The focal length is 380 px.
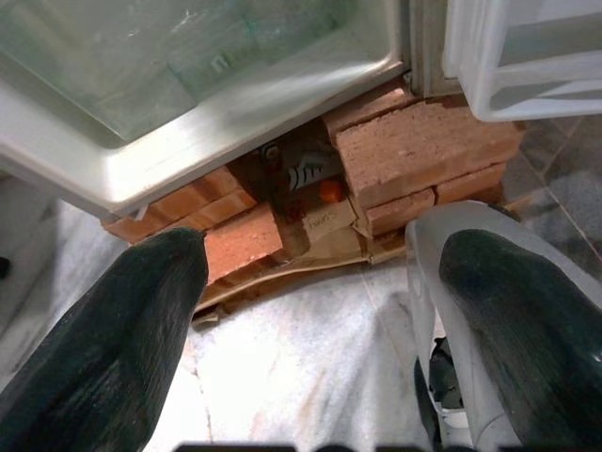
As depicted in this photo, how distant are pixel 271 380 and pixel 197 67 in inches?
18.31

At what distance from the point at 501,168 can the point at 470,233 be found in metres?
0.463

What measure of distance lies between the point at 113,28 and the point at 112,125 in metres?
0.130

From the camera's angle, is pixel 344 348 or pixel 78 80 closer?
pixel 78 80

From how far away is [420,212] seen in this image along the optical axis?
0.539 m

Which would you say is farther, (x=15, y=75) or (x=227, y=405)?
(x=227, y=405)

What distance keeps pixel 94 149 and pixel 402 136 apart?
396 millimetres

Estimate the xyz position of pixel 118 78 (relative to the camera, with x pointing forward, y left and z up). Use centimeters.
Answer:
(43.9, 21.8, 17.5)

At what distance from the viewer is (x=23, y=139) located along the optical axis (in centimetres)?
38.7

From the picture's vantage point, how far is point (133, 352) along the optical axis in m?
0.061

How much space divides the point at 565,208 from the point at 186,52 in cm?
58.7

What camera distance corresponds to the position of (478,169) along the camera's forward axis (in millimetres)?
487

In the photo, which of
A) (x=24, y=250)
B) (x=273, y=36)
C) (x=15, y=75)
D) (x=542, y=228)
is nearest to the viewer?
(x=15, y=75)

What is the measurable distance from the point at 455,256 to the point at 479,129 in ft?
1.345

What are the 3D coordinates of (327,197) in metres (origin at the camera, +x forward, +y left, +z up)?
(0.668, -0.042, 0.053)

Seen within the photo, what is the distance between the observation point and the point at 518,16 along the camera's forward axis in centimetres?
25.8

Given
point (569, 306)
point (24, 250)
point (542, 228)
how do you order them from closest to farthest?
point (569, 306)
point (542, 228)
point (24, 250)

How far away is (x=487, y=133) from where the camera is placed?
0.441 meters

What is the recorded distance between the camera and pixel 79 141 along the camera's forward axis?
469 mm

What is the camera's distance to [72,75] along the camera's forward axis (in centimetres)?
41.5

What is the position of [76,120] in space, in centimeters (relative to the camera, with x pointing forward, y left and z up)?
(45.7, 27.8, 13.1)

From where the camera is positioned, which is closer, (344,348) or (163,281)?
(163,281)

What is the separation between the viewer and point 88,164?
0.472 meters
